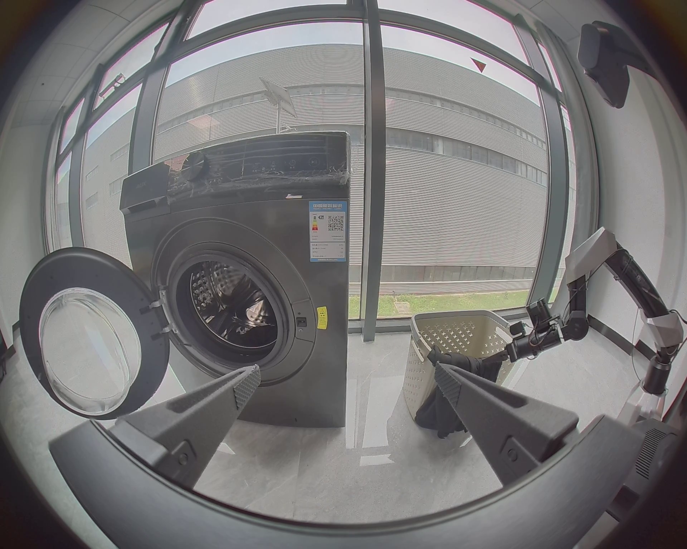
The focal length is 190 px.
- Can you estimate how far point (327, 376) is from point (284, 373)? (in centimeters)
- About 11.2 centimeters.
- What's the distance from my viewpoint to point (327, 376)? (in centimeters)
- I'd estimate 44.5 centimeters.
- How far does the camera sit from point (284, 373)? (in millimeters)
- The depth is 442 millimeters.
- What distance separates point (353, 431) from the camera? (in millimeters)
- Around 533 millimeters.
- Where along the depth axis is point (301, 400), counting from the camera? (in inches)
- Maybe 18.9 inches.
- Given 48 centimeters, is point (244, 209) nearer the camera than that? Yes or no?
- Yes
